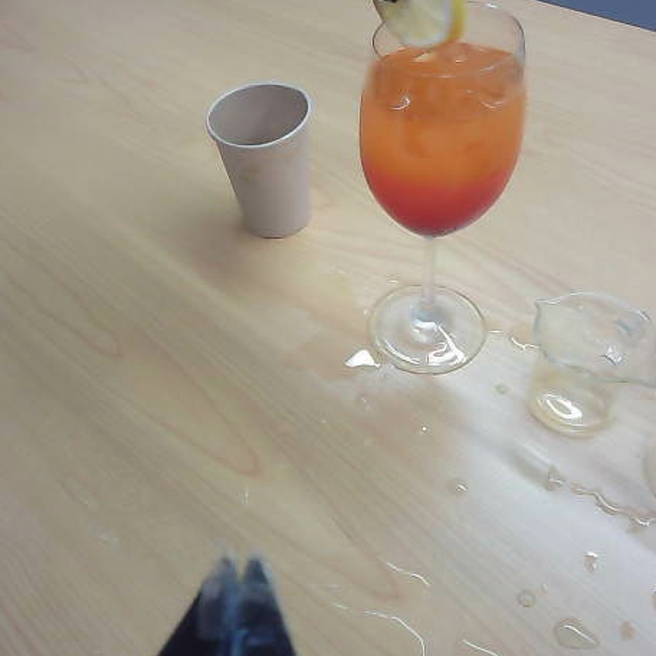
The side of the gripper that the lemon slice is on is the right.
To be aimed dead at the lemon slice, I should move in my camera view up.
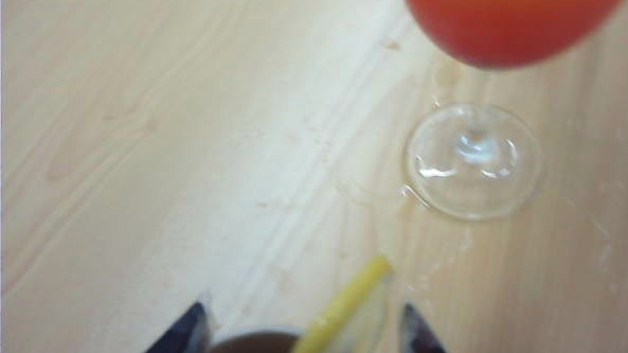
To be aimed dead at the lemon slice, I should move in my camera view down.
